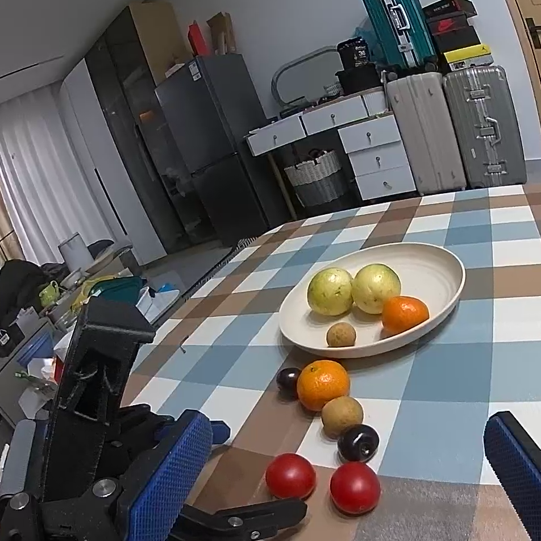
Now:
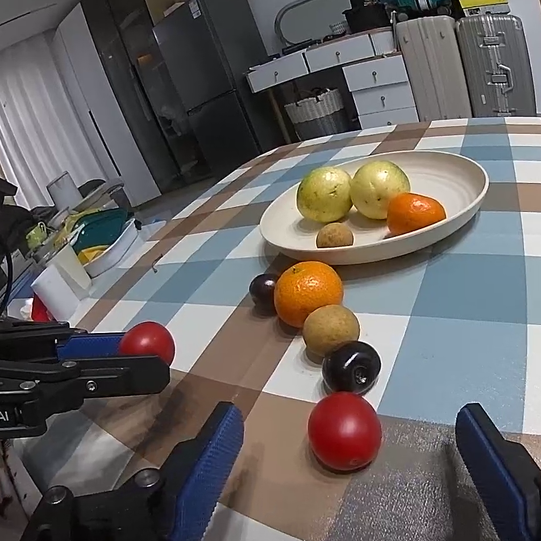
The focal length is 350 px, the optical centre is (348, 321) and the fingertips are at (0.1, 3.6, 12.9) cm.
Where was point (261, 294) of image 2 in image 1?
[285, 383]
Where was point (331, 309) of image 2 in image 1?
[342, 400]
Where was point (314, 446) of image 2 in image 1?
[334, 498]
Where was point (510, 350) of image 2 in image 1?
[475, 424]
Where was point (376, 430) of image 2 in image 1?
[377, 486]
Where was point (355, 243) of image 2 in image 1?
[357, 342]
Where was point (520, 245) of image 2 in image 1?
[490, 332]
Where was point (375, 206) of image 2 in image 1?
[372, 305]
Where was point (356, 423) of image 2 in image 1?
[362, 482]
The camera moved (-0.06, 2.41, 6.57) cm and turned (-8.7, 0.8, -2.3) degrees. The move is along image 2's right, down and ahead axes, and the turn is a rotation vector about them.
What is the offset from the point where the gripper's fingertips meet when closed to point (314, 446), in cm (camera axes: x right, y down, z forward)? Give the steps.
In image 1: (334, 498)
Lens distortion: too large to triangulate
Estimated depth ≈ 13.2 cm
Right of the camera ≈ -1.4 cm
Down from the camera ≈ 4.9 cm
Offset = (right, down, depth) - fingertips = (-1.4, 4.9, 13.2) - (0.1, 3.6, 12.9) = (-1.5, 1.3, 0.3) cm
Between the fingers? maybe
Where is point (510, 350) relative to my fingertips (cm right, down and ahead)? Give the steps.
In image 1: (475, 424)
Lens distortion: significant, but it mostly cancels in the depth
With the camera's turn undone = (475, 424) rotated by (8.7, -0.8, 2.3) degrees = (462, 373)
Parallax in x = 462 - 510 = -48 px
Pixels from centre = 462 - 348 = 114 px
Depth = (focal length × move right - pixels from centre × move ahead) / parallax = (350 × (-0.06) - 114 × 6.57) / (-48) = (-21 - 748.98) / (-48) = -769.98 / (-48) = 16.0 cm
Right of the camera ≈ 8.0 cm
Down from the camera ≈ 1.5 cm
Offset = (right, down, depth) - fingertips = (8.0, 1.5, 16.0) - (0.1, 3.6, 12.9) = (7.9, -2.1, 3.1) cm
Between the fingers? no
